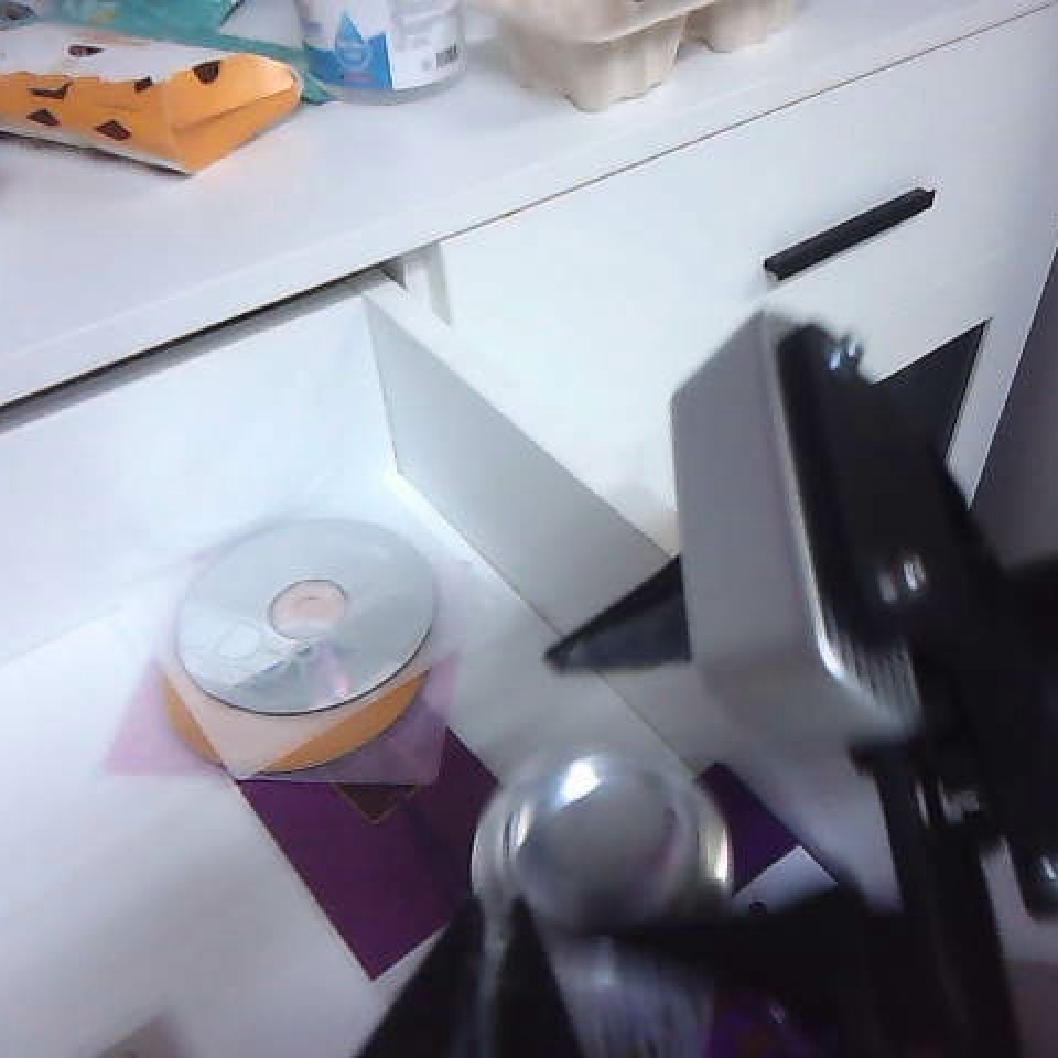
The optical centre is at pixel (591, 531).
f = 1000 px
Operator: Please state where the CD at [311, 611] is relative to the camera as three numbers (x, y, z) in metres, using axes x right, y down, z forward.
Robot: (-0.132, 0.038, 0.471)
Operator: pos of the black handle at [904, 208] relative to cam, x right, y down, z forward, in metres
Robot: (0.209, -0.217, 0.673)
